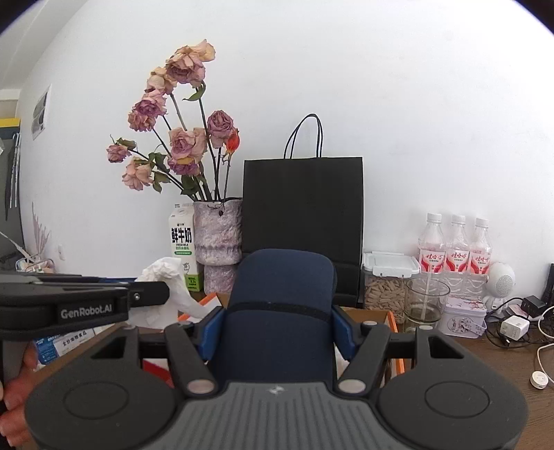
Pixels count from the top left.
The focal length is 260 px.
**Question:** What's the distance between the surface at (252, 147) and the surface at (166, 136)? In centimeters, please. Format: JSON
**Answer:** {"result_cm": 31.4}

**Question:** What's the distance between the surface at (228, 289) and the surface at (357, 141)? In centimeters, please. Format: JSON
**Answer:** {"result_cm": 46.2}

**Question:** What's the distance between the surface at (395, 262) and the surface at (497, 263)? In centimeters, please. Format: JSON
**Answer:** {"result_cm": 27.2}

**Question:** Give the depth of the surface at (166, 136) relative to the camera. In centimeters, please. Format: JSON
**Answer:** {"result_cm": 69.9}

